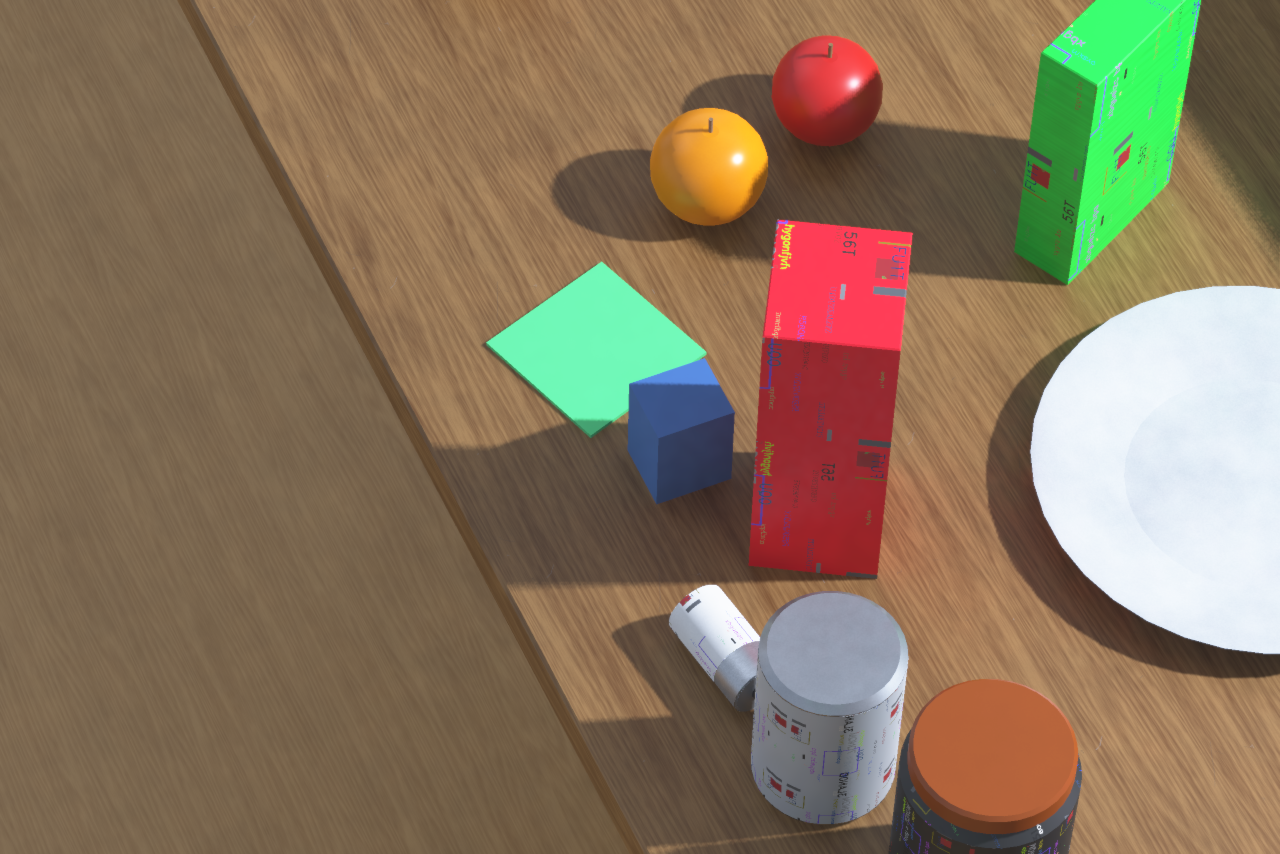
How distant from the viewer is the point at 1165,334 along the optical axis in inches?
91.89

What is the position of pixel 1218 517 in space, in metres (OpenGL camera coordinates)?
(0.309, -0.048, -2.274)

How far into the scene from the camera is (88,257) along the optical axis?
3145 mm

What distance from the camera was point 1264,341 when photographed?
2337 millimetres

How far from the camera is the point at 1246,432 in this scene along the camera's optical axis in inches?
90.87

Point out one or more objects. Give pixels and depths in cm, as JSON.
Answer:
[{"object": "jar", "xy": [987, 774], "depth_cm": 202.1}, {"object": "box", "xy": [1102, 128], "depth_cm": 227.8}]

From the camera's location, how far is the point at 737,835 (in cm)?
215.6

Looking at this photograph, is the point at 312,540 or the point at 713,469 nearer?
the point at 713,469

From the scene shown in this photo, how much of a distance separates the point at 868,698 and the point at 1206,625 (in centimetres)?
23.3

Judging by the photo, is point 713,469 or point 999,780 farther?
point 713,469

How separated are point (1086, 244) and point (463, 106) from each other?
0.369m

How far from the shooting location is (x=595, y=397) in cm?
231.8

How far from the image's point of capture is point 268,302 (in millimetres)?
3122

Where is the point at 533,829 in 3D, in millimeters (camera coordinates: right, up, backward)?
(-72, -270, -2856)

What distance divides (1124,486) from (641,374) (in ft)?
0.885

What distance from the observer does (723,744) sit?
7.180ft

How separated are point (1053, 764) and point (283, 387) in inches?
45.69
